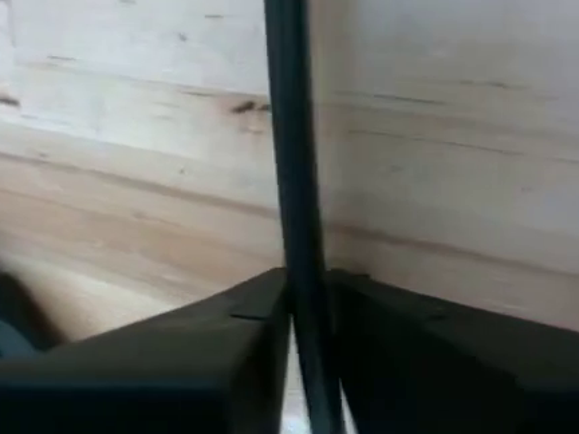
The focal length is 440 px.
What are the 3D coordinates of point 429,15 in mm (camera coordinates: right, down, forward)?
(25, -37, 80)

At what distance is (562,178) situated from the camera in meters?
0.083

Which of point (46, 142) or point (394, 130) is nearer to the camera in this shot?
point (394, 130)

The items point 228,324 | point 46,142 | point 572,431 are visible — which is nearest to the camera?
point 572,431

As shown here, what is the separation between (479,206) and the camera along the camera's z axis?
89 millimetres

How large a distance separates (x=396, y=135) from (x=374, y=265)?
0.030 metres

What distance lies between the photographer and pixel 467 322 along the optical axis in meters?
0.066

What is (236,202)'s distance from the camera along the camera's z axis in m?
0.105

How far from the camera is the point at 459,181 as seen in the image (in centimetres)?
8.9

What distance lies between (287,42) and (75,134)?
6.5 centimetres

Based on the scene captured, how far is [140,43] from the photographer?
0.098m

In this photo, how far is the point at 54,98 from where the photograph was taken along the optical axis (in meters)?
0.110

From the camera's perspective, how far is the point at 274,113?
0.088 metres

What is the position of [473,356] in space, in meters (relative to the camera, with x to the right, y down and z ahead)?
(0.022, 0.016, 0.052)

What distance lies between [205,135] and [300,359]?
56 millimetres

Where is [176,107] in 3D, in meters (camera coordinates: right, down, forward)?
(-0.027, -0.026, 0.101)

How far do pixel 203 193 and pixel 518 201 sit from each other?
6.9 cm

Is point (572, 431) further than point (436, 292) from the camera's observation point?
No

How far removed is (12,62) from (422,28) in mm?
102

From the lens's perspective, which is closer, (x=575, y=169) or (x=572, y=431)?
(x=572, y=431)

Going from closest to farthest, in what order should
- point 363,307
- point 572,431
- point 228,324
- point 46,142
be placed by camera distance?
point 572,431, point 228,324, point 363,307, point 46,142

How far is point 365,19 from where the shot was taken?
83 mm
